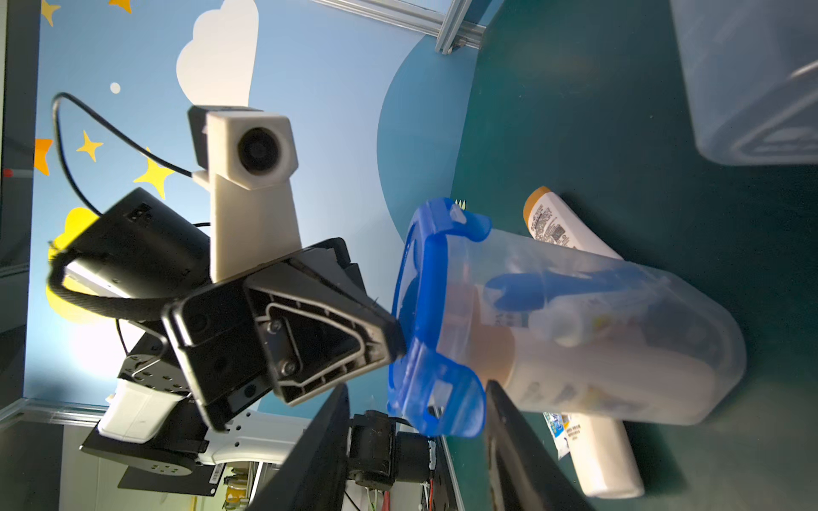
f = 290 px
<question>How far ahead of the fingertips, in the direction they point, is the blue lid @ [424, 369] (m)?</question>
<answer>approximately 0.008m</answer>
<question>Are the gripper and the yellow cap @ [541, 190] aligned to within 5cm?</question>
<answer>nope</answer>
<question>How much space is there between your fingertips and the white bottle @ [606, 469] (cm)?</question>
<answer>approximately 13.4cm</answer>
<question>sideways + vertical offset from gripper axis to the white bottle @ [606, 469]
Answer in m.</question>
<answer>right by 0.103m, down by 0.082m</answer>
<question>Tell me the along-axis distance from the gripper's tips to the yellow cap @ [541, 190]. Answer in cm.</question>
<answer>approximately 19.3cm</answer>
